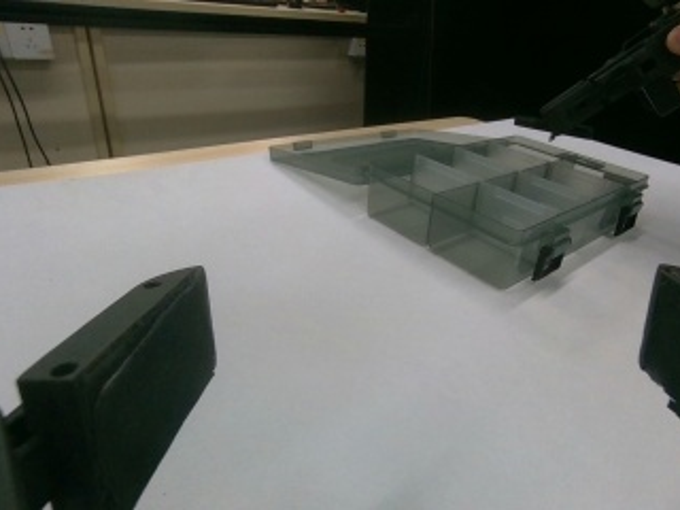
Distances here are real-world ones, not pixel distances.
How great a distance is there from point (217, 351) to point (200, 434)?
0.04 m

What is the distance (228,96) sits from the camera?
157.5cm

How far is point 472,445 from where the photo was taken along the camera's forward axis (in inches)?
6.88

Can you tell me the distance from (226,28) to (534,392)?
1.50 metres

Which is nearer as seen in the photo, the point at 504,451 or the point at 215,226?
the point at 504,451

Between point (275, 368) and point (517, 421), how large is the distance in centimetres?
10.5

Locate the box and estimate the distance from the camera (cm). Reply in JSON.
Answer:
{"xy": [502, 196], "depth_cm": 30.2}

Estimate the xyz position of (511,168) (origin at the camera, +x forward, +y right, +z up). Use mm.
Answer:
(347, 133, 67)

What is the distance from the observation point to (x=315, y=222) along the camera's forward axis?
0.33 metres

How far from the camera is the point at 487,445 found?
17.5 cm

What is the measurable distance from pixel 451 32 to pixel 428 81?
0.493 ft

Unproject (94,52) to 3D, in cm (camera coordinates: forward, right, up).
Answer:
(130.0, -66.0, 54.9)

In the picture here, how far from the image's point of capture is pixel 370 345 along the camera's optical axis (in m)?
0.22

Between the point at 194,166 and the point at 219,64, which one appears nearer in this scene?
the point at 194,166

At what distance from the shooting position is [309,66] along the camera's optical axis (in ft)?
5.56

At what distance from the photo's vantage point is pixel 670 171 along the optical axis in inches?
20.16

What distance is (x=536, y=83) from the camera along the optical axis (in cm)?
112.7

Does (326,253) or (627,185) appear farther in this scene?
(627,185)
